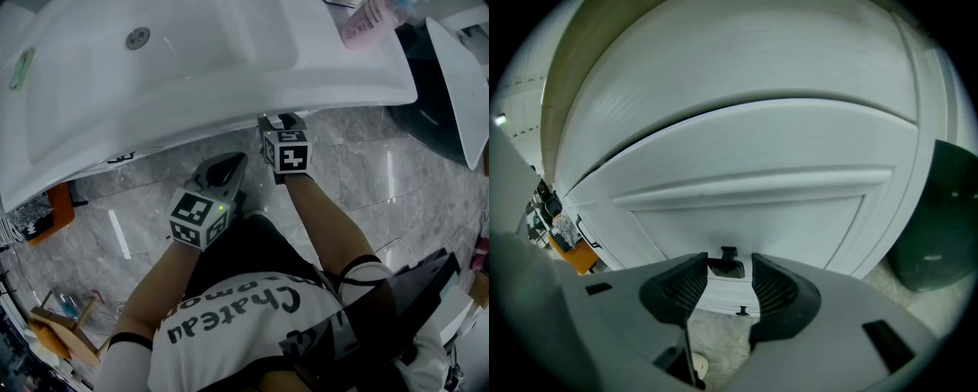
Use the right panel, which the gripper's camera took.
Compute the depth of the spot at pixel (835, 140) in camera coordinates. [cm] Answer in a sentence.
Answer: The estimated depth of the spot at pixel (835, 140) from the camera is 3.9 cm.
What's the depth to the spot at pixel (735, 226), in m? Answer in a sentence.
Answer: The spot at pixel (735, 226) has a depth from the camera of 0.088 m.
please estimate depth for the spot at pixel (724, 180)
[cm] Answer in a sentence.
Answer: Seen from the camera, the spot at pixel (724, 180) lies at a depth of 6.2 cm.
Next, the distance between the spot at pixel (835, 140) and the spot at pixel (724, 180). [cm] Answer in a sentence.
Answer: Measured point to point, the spot at pixel (835, 140) and the spot at pixel (724, 180) are 5.9 cm apart.
